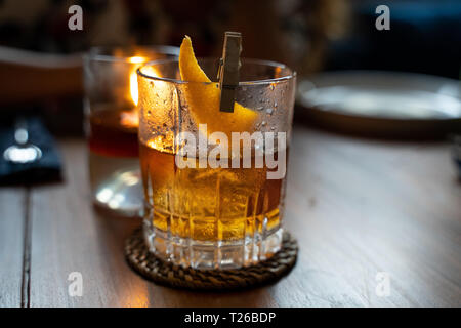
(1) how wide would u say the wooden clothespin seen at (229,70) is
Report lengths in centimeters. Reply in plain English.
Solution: The real width of the wooden clothespin seen at (229,70) is roughly 0.9 centimetres.
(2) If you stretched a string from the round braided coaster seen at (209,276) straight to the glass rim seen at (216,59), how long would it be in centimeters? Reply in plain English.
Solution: Going straight from the round braided coaster seen at (209,276) to the glass rim seen at (216,59) covers 12.6 centimetres.
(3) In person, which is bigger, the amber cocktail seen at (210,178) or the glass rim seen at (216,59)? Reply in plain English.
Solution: In actual size, the bigger of the glass rim seen at (216,59) and the amber cocktail seen at (210,178) is the amber cocktail.
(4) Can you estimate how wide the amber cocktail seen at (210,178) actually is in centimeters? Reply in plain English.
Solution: Edge to edge, the amber cocktail seen at (210,178) spans 7.8 centimetres.
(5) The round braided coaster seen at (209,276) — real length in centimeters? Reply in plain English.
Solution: In real life, the round braided coaster seen at (209,276) is about 8.9 centimetres long.
